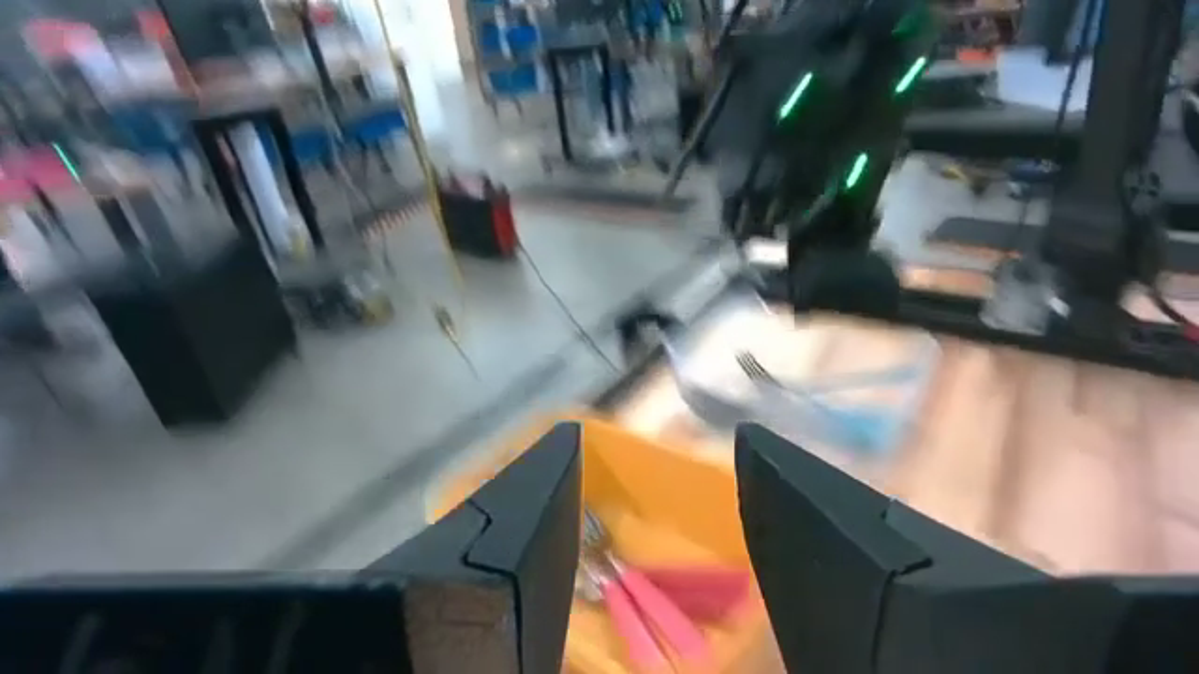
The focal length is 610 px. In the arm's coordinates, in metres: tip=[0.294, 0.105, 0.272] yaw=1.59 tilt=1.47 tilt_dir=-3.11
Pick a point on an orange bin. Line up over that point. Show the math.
Orange bin: pixel (677, 497)
Spot straight below the gripper: below the image
Offset right in the image ≈ 0.017 m
Offset up in the image ≈ 0.243 m
Image right, in the arm's axes = (cos(yaw), sin(yaw)) = (cos(1.59), sin(1.59)) = (-0.019, 1.000)
Image up, in the arm's axes = (-sin(yaw), cos(yaw)) = (-1.000, -0.019)
Move = offset right * image right + offset up * image up = 0.017 * (-0.019, 1.000) + 0.243 * (-1.000, -0.019) = (-0.243, 0.012) m
Target = tip + move = (0.294, 0.105) + (-0.243, 0.012) = (0.051, 0.117) m
Distance to move = sqrt((-0.243)^2 + 0.012^2) = 0.243 m
Lined up to begin with (within 0.02 m)? 0.243 >= 0.02, so no
